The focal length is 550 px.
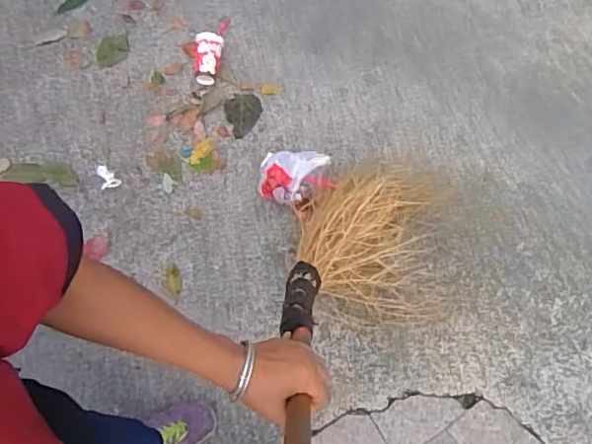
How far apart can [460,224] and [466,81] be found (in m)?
0.51

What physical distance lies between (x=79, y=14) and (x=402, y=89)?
1085 mm

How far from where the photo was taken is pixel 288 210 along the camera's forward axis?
155.1 centimetres

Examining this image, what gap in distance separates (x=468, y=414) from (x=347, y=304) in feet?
1.30

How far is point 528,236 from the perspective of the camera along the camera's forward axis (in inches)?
61.41

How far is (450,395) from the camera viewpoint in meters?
1.38

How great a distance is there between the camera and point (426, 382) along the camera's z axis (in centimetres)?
138.4

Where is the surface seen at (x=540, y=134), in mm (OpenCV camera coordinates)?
(756, -270, 1715)

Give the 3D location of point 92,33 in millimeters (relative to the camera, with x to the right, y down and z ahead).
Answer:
(-662, -614, 1800)

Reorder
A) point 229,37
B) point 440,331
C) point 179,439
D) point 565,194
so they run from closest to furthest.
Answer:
point 179,439, point 440,331, point 565,194, point 229,37

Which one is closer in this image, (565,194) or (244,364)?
(244,364)

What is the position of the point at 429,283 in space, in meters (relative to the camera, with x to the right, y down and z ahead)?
(0.353, 0.163, 1.462)

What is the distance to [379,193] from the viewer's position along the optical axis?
50.22 inches

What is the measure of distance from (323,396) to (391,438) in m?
0.84

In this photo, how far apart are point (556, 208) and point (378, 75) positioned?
669 millimetres

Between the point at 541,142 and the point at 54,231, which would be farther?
the point at 541,142

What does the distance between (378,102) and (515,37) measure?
1.847 ft

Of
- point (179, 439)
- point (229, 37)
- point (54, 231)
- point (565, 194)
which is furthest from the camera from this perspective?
point (229, 37)

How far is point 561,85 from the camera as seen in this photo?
1.79 m

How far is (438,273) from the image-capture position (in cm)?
147.9

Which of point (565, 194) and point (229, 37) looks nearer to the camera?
point (565, 194)

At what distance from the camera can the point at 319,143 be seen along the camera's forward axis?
5.424 feet

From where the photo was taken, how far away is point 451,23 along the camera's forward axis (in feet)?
6.21
